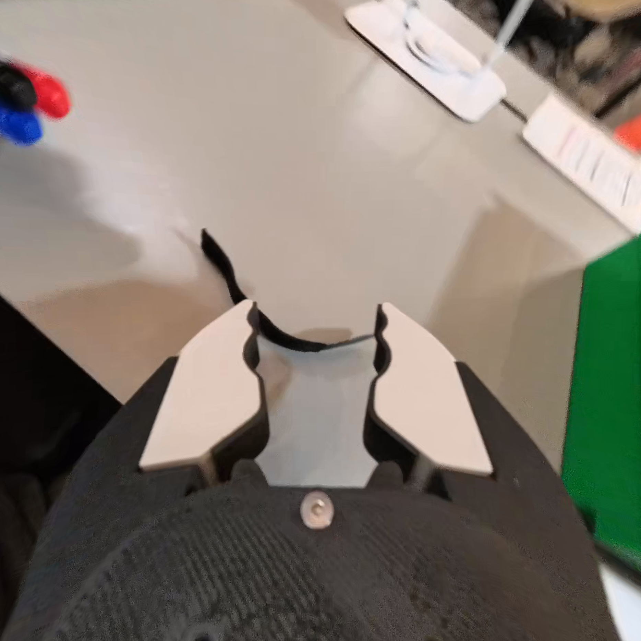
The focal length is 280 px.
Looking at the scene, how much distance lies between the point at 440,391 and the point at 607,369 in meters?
0.237

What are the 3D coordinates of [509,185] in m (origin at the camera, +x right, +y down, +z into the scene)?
(0.228, -0.161, 0.333)

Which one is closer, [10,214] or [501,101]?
[10,214]

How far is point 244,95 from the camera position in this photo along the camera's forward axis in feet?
0.854

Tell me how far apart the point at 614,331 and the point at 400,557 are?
30.0 cm

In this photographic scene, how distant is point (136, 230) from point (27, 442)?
203 millimetres

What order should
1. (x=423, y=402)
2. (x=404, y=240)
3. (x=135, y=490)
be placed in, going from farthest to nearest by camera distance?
(x=404, y=240), (x=423, y=402), (x=135, y=490)

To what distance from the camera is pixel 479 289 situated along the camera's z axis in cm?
25.5

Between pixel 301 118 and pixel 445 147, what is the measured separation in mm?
173

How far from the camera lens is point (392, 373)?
3.44 inches

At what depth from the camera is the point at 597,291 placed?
0.903 ft

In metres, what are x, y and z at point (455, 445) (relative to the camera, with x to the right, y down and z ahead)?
(0.032, 0.030, 0.067)

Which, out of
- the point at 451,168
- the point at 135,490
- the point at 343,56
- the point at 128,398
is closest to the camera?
the point at 135,490

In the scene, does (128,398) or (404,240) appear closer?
(128,398)

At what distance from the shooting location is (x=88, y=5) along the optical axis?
9.60 inches

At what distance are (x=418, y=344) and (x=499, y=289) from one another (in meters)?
0.214

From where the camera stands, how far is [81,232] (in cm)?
17.4

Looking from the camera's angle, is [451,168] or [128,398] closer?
[128,398]

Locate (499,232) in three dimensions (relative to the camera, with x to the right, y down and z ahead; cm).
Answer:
(19.1, -9.3, 29.4)

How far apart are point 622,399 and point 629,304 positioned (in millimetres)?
93

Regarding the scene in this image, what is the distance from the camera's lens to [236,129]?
24.2 centimetres

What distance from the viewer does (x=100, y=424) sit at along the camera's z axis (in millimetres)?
275

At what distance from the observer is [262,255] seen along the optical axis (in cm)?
20.6
